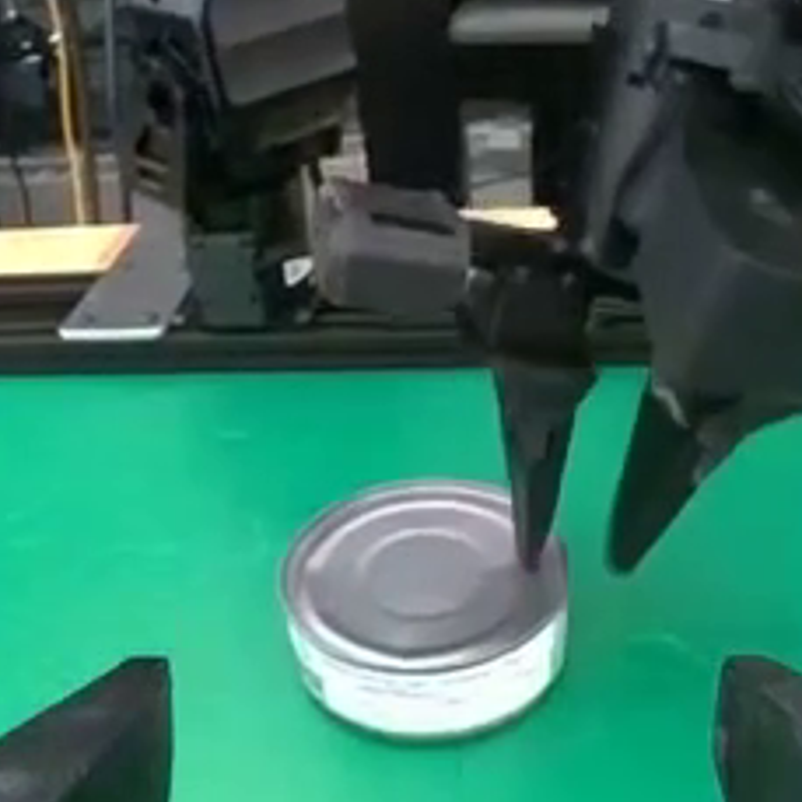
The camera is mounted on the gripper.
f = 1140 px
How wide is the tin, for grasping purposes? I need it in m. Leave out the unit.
0.080

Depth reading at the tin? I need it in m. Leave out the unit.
0.322

